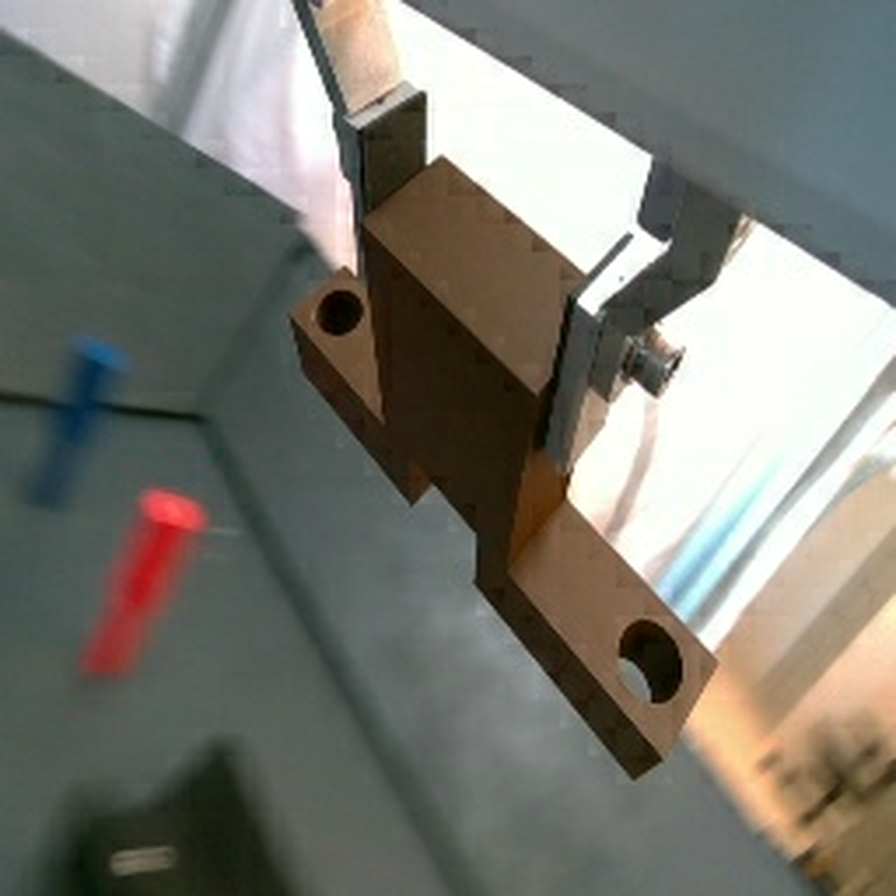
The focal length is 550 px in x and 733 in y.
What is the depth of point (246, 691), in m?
0.394
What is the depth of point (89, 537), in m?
0.388
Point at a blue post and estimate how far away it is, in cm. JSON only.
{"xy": [99, 365], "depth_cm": 34.7}
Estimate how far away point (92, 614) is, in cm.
35.3
